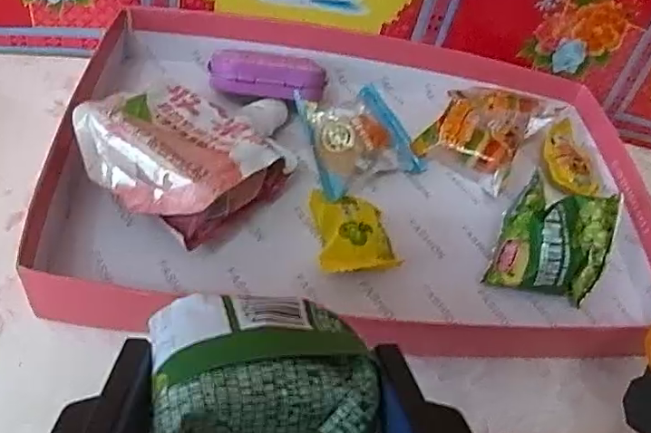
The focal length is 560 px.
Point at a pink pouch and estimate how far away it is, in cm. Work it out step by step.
Location: (242, 73)
Opposite edges: (208, 69), (325, 83)
Size in the image = sqrt((325 - 208)^2 + (83 - 69)^2) = 118 px
True size: about 5.6 cm
Distance from the camera = focal length * true size / size in the image = 560 * 5.6 / 118 = 26.6 cm
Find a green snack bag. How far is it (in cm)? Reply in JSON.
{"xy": [549, 249], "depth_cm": 21.1}
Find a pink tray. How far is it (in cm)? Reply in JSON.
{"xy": [101, 265], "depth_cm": 20.9}
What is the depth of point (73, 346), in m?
0.187
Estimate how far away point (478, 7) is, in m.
0.272
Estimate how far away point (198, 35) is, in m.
0.289
